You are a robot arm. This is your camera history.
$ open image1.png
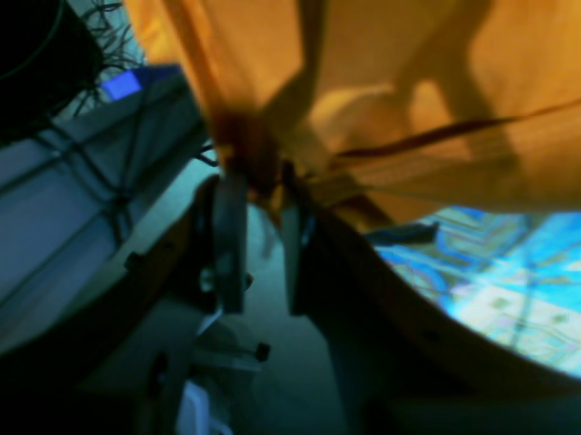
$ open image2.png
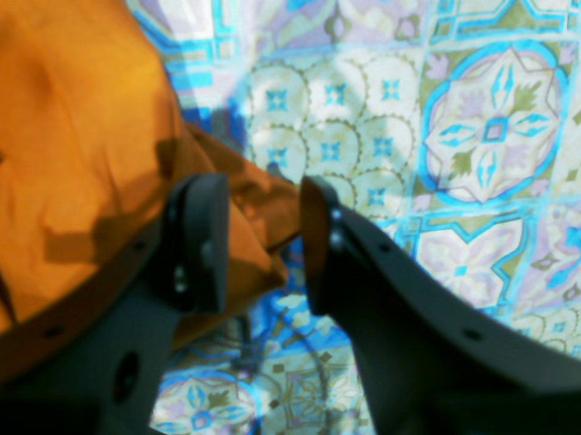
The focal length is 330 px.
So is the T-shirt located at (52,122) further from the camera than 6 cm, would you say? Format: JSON {"value": true}
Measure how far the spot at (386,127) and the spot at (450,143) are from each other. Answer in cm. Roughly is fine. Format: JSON {"value_cm": 4}
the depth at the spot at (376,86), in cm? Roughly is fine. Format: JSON {"value_cm": 17}
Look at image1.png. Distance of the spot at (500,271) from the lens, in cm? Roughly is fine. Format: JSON {"value_cm": 18}
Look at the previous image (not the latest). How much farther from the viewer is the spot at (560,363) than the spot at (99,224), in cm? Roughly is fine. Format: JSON {"value_cm": 7}
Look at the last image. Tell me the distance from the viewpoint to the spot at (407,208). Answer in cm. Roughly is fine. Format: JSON {"value_cm": 20}
